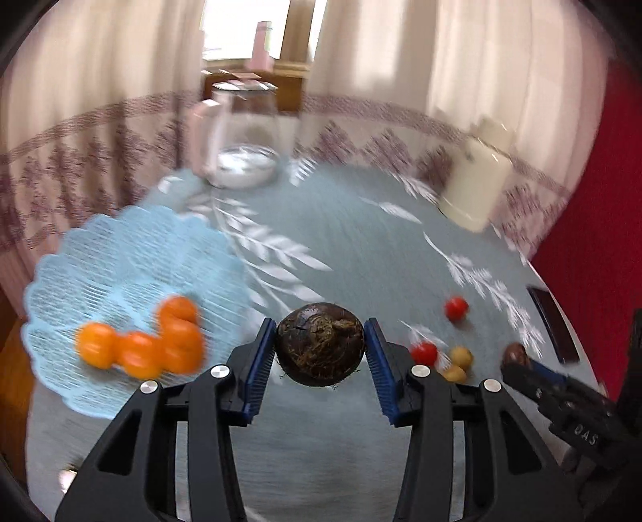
Input: please estimate depth for the point at [249, 467]
Tell me briefly.
Output: The depth at the point at [249, 467] is 12.0 cm.
Input: Estimate how far the point at [427, 84] lies from the point at [249, 467] in the physical scene. Answer in a sentence.
Output: Between the point at [249, 467] and the point at [427, 84], the distance is 75.5 cm.
Input: how much further is the point at [299, 293] than the point at [364, 453] from the cam
Answer in a sentence.
Output: Behind the point at [364, 453], at a greater camera distance, sits the point at [299, 293], by 11.6 cm.
Input: how far apart the point at [206, 257] and the point at [406, 361]
Answer in a sentence.
Output: Measured point to point, the point at [206, 257] and the point at [406, 361] are 20.6 cm apart.
Input: Find the depth of the point at [406, 361]. Answer in a sentence.
Output: Looking through the camera, the point at [406, 361] is about 8.5 cm away.
